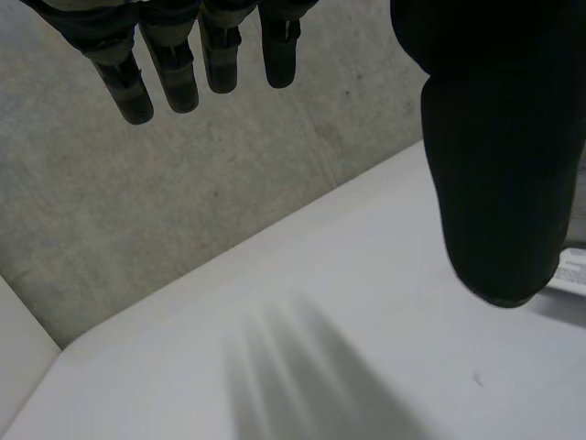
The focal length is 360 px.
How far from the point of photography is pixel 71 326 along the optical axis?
614 mm

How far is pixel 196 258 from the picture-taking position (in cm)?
65.3

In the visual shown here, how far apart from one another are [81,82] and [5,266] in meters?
0.320

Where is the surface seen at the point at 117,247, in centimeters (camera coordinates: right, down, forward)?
(-30.2, 4.3, 61.4)

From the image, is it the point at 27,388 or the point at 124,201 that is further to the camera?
the point at 124,201

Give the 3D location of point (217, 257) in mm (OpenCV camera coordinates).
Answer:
(-139, 62, 656)

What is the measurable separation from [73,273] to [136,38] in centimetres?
40.1

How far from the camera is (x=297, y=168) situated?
2.227ft

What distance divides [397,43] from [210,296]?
1.919ft

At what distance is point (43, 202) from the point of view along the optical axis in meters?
0.573

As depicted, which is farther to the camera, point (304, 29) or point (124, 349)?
point (304, 29)

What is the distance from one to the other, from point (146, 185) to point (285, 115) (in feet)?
0.895

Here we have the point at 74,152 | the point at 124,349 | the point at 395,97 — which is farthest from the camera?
the point at 395,97

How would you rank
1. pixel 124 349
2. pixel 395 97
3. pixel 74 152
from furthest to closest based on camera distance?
pixel 395 97 → pixel 74 152 → pixel 124 349

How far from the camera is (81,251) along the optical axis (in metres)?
0.600

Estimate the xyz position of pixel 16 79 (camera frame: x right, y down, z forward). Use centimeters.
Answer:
(-41.7, -21.7, 53.7)

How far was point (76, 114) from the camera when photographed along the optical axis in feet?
1.856

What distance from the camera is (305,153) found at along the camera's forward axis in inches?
26.69

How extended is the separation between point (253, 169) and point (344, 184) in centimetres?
18.0

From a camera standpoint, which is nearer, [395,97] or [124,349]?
[124,349]

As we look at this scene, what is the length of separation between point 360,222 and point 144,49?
0.440 m

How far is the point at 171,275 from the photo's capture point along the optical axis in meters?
0.646

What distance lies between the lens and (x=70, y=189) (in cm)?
58.0
